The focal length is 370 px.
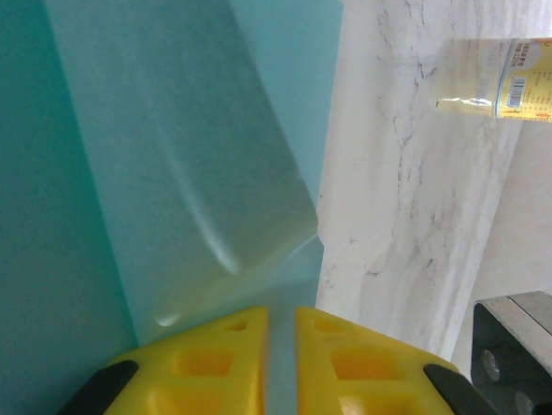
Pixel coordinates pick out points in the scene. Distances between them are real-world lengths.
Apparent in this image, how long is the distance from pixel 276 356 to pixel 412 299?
174mm

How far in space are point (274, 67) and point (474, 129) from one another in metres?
0.258

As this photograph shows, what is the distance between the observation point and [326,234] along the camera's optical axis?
121 mm

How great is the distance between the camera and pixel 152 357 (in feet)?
0.213

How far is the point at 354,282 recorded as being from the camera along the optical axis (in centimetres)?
15.3

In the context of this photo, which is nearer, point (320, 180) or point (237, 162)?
point (237, 162)

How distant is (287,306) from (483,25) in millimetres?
227

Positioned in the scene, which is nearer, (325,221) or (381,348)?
(381,348)

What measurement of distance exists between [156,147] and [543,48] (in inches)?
14.96

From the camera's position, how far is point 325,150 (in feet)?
0.353

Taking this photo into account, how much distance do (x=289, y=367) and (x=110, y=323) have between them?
0.066 meters

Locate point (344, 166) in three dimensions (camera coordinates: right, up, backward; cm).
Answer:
(2.2, 1.3, -12.0)

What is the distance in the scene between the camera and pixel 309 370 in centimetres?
6.1

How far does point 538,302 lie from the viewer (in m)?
0.118

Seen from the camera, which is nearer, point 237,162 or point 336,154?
point 237,162

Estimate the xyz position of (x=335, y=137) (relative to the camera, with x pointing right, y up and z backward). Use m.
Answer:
(0.018, 0.021, -0.111)

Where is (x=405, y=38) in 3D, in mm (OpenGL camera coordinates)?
(48, 63, -136)

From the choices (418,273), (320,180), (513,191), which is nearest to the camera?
(320,180)

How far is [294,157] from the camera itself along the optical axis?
0.096 m

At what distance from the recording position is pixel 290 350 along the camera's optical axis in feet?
0.363

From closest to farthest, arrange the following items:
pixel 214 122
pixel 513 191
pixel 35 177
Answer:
pixel 35 177 < pixel 214 122 < pixel 513 191

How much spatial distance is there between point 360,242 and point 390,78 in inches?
2.48

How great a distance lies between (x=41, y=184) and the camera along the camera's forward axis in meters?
0.050
